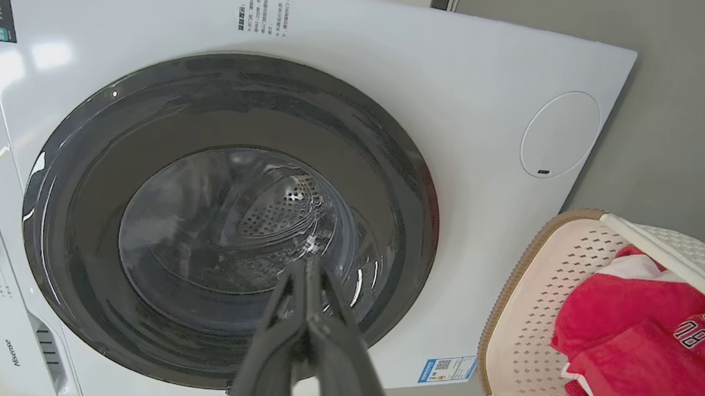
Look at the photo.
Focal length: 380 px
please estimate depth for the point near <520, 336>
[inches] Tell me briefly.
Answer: Roughly 20.3 in from the viewpoint.
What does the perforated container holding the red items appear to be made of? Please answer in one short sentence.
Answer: It appears to be made of plastic.
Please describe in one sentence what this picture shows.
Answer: The picture shows a white front-loading washing machine with a round dark-rimmed door, a gripper in front of it, and a perforated basket holding red and white fabric items to one side.
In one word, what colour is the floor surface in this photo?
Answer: Grey
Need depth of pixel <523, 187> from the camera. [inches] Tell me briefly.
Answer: Maybe 22.5 in.
